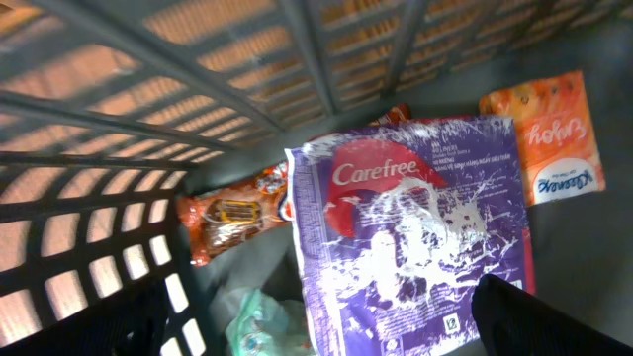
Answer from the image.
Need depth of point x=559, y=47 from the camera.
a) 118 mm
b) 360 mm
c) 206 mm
c)

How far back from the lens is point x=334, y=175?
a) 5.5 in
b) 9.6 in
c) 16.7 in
a)

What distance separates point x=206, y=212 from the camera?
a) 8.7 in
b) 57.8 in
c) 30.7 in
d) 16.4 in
a)

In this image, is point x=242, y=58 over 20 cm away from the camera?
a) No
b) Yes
a)

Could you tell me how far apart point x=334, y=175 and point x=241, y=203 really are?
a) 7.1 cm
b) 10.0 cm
b)

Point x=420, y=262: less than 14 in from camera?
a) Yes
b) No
a)

